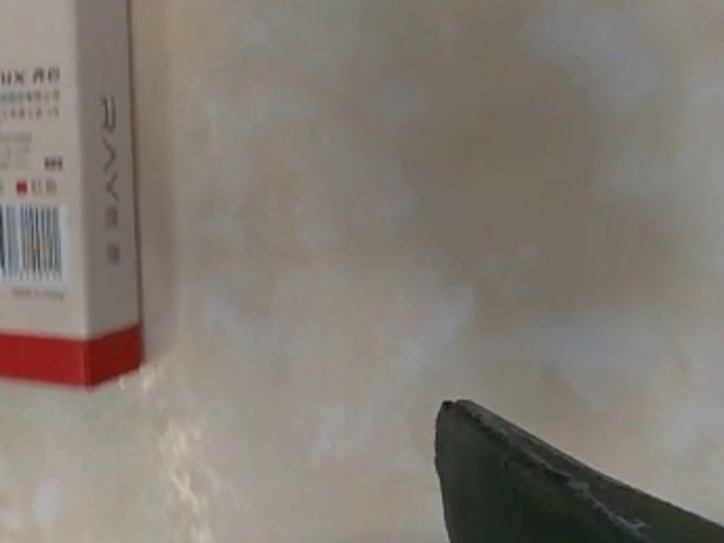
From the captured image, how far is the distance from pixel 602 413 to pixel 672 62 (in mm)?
68

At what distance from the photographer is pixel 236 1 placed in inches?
7.82

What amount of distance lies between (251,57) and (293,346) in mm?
65

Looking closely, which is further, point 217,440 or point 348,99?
point 217,440

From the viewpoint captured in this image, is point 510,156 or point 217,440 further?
point 217,440

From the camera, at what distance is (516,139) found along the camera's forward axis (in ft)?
0.617

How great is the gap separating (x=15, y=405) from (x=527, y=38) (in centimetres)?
15.4

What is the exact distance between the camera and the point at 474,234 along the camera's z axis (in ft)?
0.632

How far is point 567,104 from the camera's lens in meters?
0.185

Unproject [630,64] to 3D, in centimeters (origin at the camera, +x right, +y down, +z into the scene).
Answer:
(4.8, -3.8, 18.1)

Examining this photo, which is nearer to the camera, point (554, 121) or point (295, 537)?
point (554, 121)

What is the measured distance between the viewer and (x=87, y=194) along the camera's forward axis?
0.194m

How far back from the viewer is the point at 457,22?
188mm

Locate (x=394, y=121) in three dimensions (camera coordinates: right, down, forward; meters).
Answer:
(0.006, -0.031, 0.194)

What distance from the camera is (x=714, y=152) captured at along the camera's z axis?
0.179m

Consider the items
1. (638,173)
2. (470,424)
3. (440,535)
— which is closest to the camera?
(470,424)

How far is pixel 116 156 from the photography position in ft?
0.666

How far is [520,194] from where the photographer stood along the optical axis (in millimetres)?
189

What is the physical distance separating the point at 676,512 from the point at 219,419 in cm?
12.8

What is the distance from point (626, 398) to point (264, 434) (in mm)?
78

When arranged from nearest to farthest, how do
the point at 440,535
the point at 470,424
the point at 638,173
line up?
the point at 470,424
the point at 638,173
the point at 440,535

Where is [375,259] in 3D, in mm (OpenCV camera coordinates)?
(2, -2, 199)

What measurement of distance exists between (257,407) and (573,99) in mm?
94
